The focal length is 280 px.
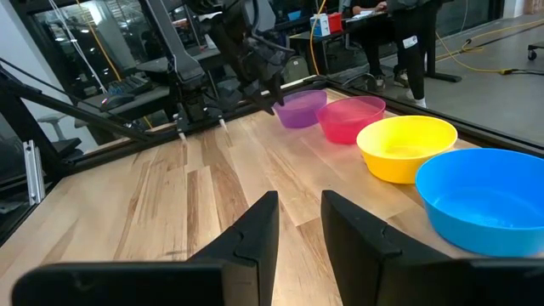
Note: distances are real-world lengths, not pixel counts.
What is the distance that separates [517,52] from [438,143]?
3413mm

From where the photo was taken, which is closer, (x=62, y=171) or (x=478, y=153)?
(x=478, y=153)

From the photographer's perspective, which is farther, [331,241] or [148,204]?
[148,204]

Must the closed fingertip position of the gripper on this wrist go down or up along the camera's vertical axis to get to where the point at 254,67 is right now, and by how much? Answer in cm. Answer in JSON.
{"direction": "up", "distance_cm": 18.1}

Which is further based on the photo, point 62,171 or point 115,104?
point 115,104

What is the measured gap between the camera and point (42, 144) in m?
0.644

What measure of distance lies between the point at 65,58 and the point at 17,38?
46.7cm

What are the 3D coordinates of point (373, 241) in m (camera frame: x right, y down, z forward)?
(0.023, 0.021, 0.066)

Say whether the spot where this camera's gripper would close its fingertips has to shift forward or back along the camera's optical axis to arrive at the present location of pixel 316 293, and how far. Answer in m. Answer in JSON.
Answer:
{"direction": "forward", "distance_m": 0.141}

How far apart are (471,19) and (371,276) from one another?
475.1 cm

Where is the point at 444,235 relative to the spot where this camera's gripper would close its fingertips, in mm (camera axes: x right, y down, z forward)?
(146, 57, 150)

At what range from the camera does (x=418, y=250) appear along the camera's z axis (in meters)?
0.061

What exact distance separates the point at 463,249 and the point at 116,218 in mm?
474

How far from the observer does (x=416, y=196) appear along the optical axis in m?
0.324

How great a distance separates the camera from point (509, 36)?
3238mm

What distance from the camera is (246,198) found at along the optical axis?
0.408 m

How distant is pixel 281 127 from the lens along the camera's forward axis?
612mm

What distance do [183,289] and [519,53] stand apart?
148.32 inches

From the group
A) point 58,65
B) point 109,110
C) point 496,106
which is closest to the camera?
point 109,110

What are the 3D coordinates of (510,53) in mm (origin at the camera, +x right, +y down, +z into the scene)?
(2372, -1032, 2803)

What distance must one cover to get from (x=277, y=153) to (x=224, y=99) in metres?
0.145

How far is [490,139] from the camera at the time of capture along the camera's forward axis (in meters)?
0.366

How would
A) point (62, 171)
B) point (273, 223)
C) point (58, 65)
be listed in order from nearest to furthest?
point (273, 223) < point (62, 171) < point (58, 65)

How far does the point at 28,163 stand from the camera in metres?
0.611

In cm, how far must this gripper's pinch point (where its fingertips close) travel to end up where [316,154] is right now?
36.8

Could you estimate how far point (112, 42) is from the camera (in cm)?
325.3

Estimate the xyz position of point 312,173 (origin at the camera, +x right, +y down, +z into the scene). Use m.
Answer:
(0.054, 0.029, 0.422)
